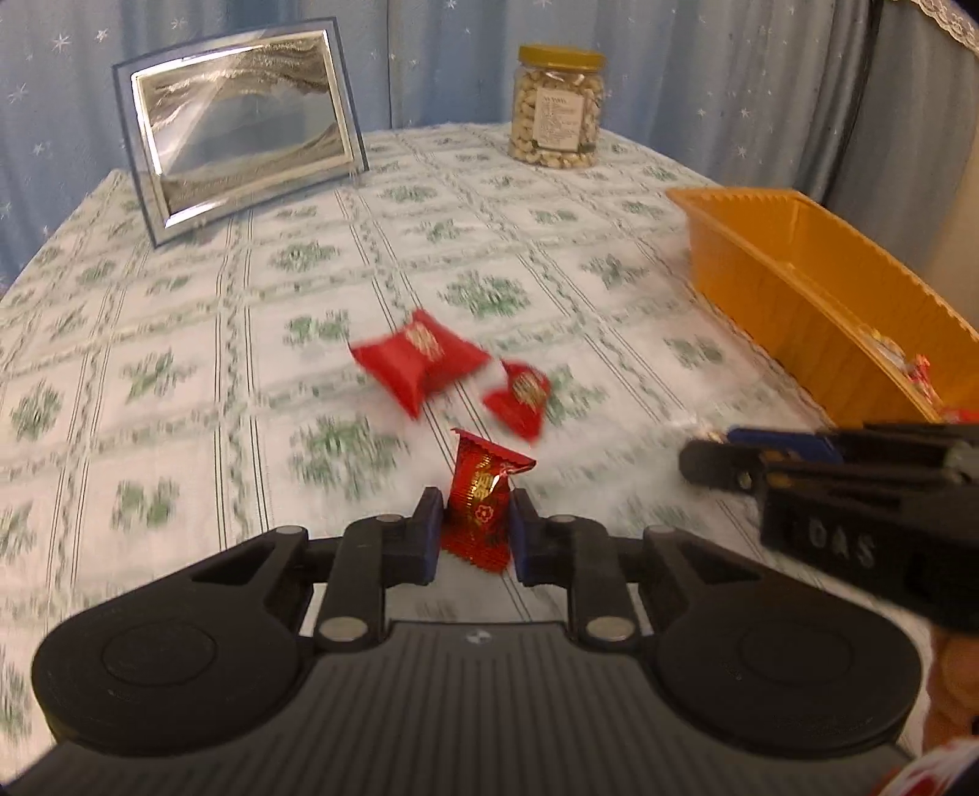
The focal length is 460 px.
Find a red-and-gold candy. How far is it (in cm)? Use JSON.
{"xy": [481, 503], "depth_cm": 14.5}
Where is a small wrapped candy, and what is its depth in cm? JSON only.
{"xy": [521, 395], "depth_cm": 20.5}
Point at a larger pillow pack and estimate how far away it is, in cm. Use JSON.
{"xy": [420, 362], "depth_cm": 19.6}
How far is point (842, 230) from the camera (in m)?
0.296
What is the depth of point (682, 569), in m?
0.074
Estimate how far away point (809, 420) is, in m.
0.215
